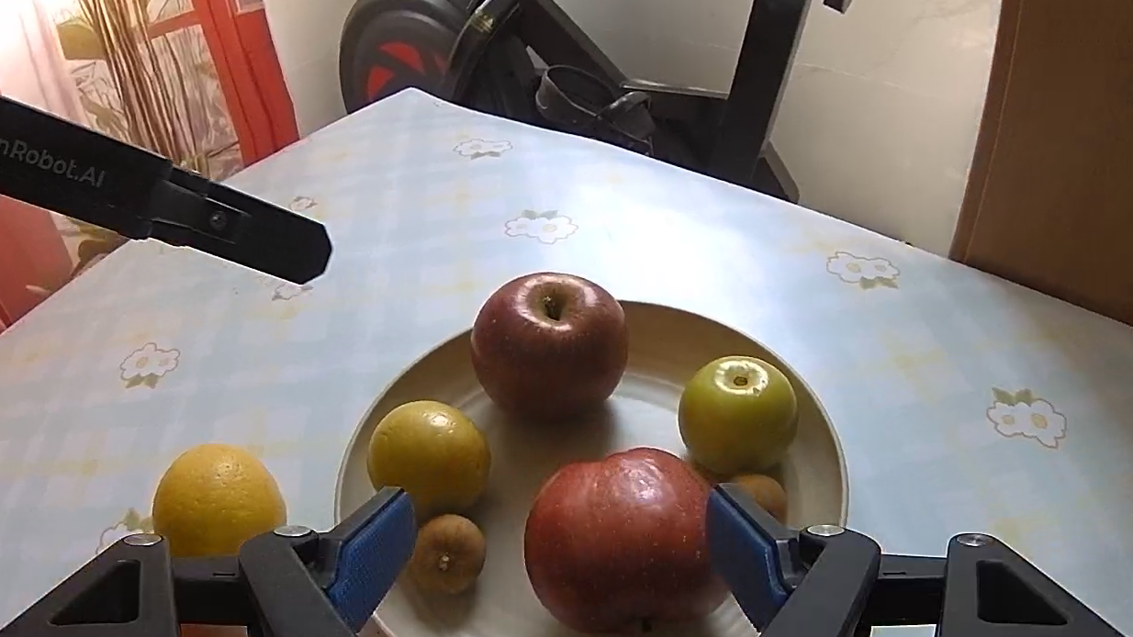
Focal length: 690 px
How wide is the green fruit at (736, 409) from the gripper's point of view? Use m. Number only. 0.047
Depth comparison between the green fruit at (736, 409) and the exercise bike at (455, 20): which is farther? exercise bike
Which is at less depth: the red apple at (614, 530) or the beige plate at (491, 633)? red apple
